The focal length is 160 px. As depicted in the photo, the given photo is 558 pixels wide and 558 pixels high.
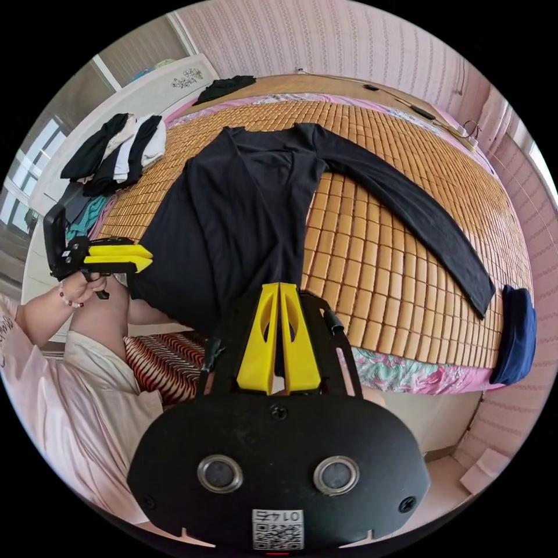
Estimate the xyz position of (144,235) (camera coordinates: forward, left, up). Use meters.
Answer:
(0.347, 0.374, 0.136)

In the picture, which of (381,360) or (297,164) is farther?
(297,164)

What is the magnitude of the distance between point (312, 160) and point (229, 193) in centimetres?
20.7

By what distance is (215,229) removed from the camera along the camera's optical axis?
0.297m

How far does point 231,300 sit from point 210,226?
0.530ft

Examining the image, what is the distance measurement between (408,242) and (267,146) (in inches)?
16.98

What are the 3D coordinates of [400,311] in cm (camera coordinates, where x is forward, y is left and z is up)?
(21.5, -19.1, -4.1)

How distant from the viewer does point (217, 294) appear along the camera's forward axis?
0.272 m

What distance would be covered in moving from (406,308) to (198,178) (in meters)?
0.529

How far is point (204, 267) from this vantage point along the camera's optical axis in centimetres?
28.7

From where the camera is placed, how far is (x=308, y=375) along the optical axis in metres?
0.060

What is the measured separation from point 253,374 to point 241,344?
16mm

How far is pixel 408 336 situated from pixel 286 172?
39.1cm

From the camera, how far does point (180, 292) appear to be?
0.293 meters

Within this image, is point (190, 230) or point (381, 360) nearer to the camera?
point (381, 360)

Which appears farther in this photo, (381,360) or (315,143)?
(315,143)

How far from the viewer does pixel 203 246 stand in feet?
0.974

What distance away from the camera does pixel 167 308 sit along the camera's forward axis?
31.4 centimetres

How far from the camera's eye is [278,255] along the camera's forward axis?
10.22 inches

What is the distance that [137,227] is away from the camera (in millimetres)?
374

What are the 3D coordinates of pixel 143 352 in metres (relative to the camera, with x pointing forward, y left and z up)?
(0.323, 0.365, -0.180)
